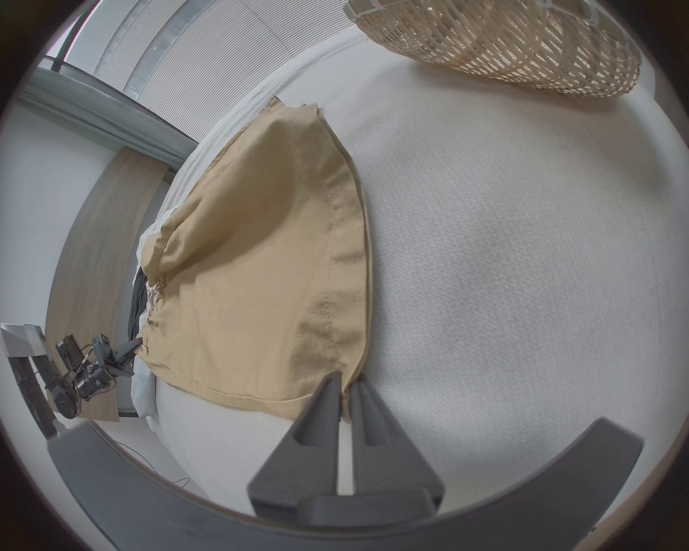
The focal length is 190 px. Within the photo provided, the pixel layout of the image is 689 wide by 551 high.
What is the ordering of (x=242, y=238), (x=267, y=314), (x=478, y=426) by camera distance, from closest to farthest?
(x=478, y=426) → (x=267, y=314) → (x=242, y=238)

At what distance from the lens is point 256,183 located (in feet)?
0.38

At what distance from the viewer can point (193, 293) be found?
0.17m

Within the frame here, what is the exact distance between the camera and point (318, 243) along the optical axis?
10.5cm

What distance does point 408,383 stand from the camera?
7.0cm

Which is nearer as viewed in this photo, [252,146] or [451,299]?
[451,299]

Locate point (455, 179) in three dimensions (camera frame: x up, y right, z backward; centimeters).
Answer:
(4.6, 5.4, -7.6)

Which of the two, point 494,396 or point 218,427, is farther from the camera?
point 218,427

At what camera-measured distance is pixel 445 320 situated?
0.225 ft

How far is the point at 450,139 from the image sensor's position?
0.259 feet

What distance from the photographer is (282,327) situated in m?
0.11

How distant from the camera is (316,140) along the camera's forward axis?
0.09 m

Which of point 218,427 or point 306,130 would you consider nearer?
point 306,130

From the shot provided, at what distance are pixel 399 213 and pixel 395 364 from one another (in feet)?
0.23

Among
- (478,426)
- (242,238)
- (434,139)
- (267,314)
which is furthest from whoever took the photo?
(242,238)

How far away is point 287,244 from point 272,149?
64 millimetres

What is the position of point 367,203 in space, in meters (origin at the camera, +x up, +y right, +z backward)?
(0.040, 0.013, -0.098)

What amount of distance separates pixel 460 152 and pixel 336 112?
13.3 centimetres

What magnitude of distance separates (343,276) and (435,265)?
4.2 cm

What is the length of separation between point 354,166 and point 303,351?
0.10 meters

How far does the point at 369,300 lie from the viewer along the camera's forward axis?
0.08 metres

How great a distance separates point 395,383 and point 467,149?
0.391 feet

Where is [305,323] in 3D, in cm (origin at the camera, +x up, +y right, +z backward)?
(-2.4, -1.9, -9.1)
